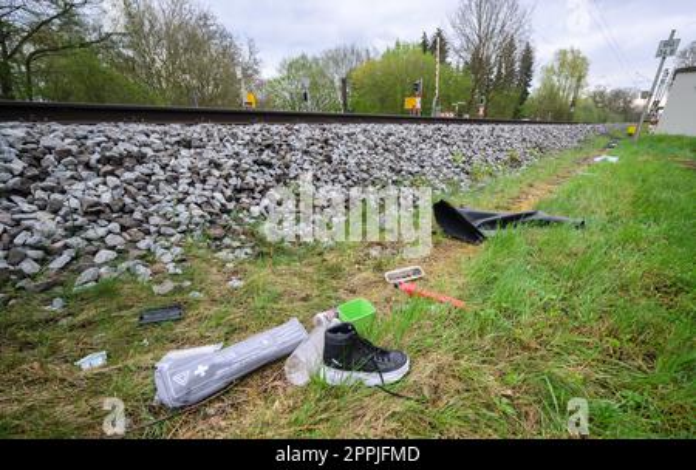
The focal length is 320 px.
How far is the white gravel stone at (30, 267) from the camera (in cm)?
216.8
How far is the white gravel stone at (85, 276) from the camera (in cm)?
220.3
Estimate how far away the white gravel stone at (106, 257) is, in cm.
235.8
